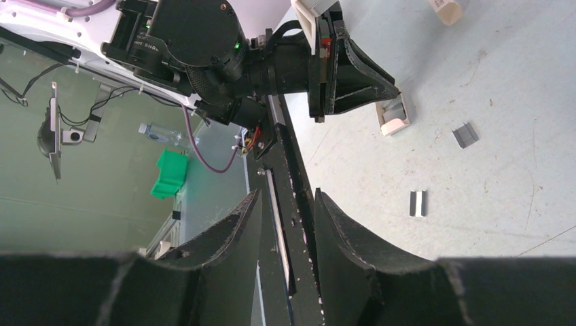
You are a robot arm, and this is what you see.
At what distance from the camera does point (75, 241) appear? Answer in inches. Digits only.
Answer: 64.4
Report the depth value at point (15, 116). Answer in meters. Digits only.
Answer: 1.221
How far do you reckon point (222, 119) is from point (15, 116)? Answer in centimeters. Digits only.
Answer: 121.5
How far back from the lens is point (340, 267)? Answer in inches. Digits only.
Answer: 2.9
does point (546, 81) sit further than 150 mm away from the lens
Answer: Yes.
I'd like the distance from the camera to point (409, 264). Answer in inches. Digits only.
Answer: 2.4
